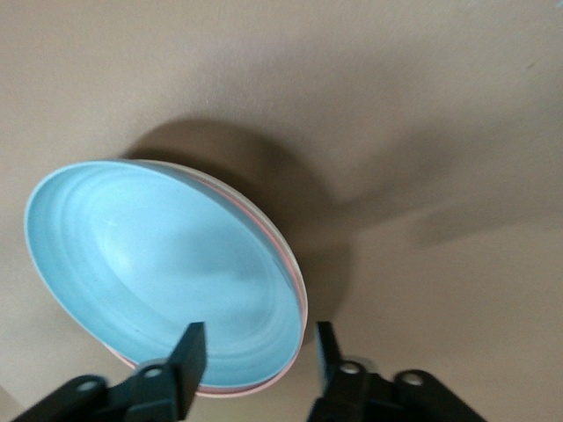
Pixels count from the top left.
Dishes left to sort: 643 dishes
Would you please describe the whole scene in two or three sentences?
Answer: A stack of round, shallow dishes rests on a plain beige surface, with a light blue one on top and pinkish and off-white rims showing beneath it. Soft shadows spread across the surface to the right of the stack. A gripper reaches in from the bottom edge of the view.
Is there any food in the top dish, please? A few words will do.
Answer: No, it is empty.
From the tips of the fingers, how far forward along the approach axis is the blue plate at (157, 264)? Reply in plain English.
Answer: 82 millimeters ahead.
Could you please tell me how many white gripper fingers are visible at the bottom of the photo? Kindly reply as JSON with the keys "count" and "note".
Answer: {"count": 0, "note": "Two gripper fingers are visible, but they are black rather than white."}
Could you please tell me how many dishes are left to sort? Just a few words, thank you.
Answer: 643 dishes
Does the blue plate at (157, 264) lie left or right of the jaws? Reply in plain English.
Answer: Going by the photo, left.
